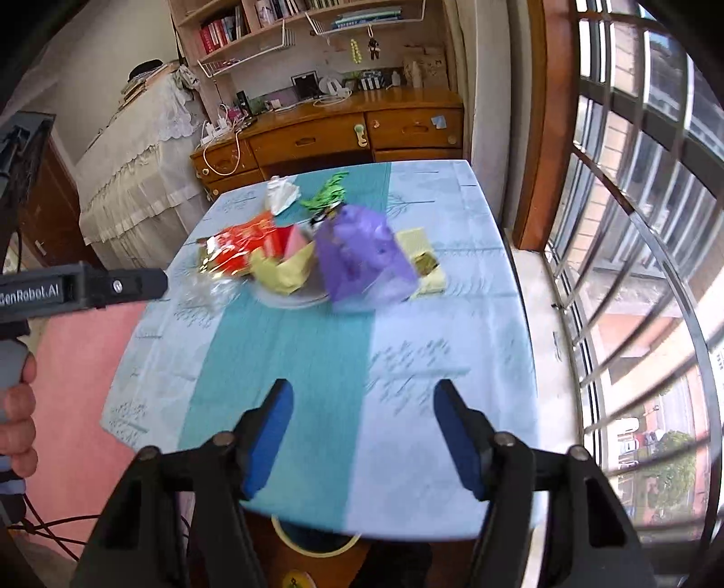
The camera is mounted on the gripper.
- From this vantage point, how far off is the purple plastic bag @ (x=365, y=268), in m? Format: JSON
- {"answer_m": 0.28}
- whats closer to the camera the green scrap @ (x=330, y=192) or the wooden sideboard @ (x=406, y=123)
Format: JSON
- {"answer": "green scrap"}
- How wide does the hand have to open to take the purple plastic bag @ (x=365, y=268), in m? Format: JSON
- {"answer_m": 0.09}
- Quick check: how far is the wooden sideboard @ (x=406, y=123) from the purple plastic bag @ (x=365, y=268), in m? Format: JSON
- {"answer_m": 0.80}
